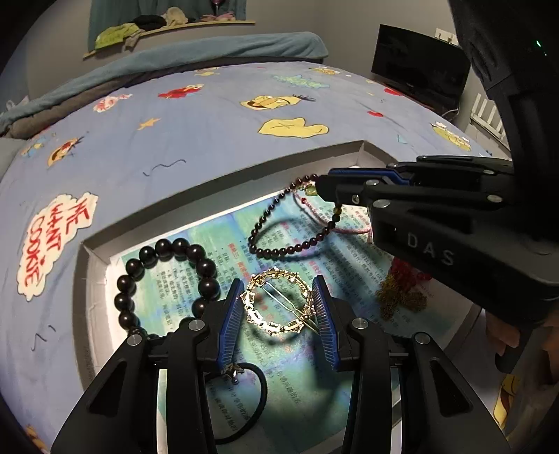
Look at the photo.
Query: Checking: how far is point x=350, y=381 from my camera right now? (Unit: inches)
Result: The depth is 4.0 inches.
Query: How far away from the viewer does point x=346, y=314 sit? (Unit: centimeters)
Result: Point x=346, y=314 sits about 8.5 centimeters away.
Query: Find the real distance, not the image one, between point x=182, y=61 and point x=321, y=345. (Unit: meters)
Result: Roughly 1.038 meters.
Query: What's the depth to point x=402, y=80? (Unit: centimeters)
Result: It's 102.1 centimeters away.
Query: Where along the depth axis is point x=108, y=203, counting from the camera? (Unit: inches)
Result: About 7.1 inches from the camera.
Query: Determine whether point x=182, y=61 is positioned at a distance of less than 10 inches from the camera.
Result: No.
